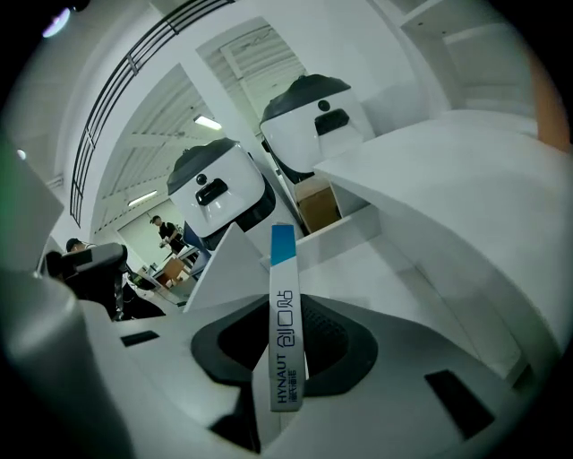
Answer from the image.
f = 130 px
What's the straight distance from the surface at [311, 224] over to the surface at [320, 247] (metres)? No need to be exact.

0.14 m

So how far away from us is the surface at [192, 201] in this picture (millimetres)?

592 mm

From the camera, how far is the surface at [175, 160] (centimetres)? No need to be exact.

299 cm

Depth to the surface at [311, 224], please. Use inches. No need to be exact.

17 in

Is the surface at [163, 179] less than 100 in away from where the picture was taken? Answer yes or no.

no

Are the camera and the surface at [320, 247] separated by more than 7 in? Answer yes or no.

yes

